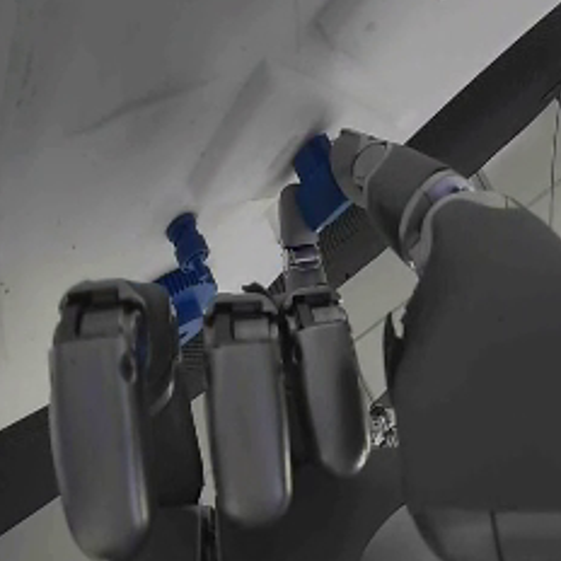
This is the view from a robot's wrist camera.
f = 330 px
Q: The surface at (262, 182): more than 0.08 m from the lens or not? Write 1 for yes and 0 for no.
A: 1
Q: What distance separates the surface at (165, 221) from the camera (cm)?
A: 13.4 cm
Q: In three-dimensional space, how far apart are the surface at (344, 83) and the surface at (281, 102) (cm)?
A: 2.9 cm
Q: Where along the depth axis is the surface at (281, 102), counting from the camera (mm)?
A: 107 mm
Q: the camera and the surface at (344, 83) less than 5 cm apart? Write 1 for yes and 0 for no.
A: 0
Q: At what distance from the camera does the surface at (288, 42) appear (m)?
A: 0.089 m
